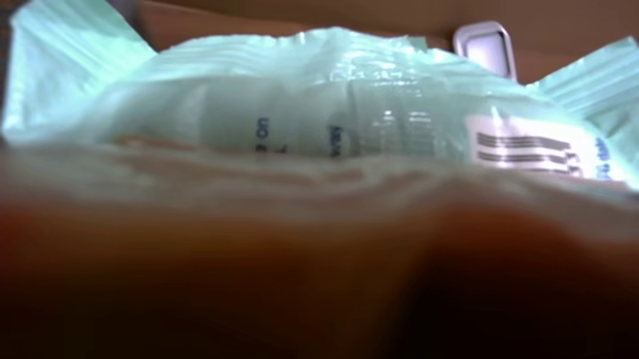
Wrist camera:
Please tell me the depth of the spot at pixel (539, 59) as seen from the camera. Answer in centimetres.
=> 58.8 cm
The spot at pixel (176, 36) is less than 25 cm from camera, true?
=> Nope
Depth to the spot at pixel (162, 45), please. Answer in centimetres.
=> 55.4 cm
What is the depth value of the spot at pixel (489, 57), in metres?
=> 0.489 m
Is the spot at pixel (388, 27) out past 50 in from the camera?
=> Nope
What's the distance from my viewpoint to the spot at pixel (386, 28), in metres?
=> 0.588 m
